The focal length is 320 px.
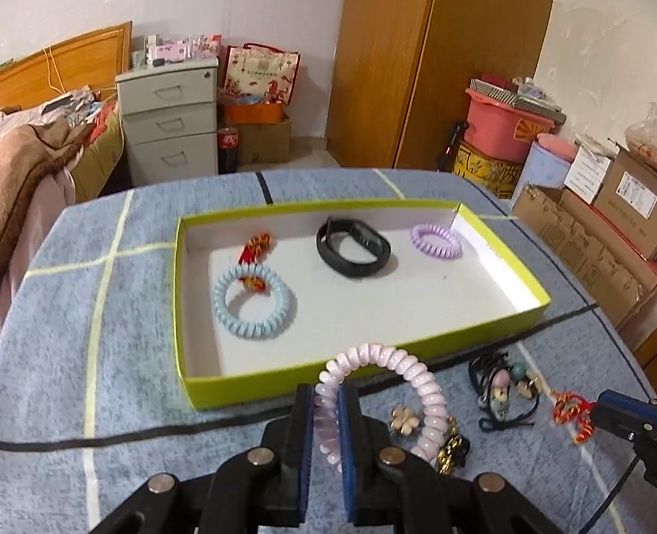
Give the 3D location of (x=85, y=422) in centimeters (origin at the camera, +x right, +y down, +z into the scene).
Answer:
(-14.3, 8.5, 13.2)

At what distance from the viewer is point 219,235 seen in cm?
25.8

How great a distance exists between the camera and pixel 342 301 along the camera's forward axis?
23.3 cm

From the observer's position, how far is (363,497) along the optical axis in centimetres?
5.9

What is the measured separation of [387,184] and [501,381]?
0.281 metres

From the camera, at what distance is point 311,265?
0.259 meters

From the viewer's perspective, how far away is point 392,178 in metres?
0.413

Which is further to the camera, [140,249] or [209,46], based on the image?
[209,46]

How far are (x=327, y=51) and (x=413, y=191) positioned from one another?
1.527 meters

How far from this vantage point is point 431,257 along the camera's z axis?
291 mm

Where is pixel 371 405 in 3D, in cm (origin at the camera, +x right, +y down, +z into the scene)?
(2.5, 8.0, 17.4)

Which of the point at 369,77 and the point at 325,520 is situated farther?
the point at 369,77

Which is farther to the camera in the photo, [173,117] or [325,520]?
[173,117]

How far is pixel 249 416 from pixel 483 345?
0.570 ft

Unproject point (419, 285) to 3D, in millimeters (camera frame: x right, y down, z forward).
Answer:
(75, 14, 258)

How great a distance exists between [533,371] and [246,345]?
21.5cm

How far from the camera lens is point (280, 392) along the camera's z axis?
164 mm

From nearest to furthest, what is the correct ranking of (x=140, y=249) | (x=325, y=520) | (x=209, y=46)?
(x=325, y=520) → (x=140, y=249) → (x=209, y=46)

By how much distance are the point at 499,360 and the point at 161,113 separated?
130.6 cm

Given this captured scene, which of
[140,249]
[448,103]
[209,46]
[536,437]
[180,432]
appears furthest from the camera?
[209,46]

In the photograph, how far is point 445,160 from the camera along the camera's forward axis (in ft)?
3.654

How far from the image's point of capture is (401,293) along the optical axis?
248 millimetres

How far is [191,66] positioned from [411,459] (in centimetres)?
130.2
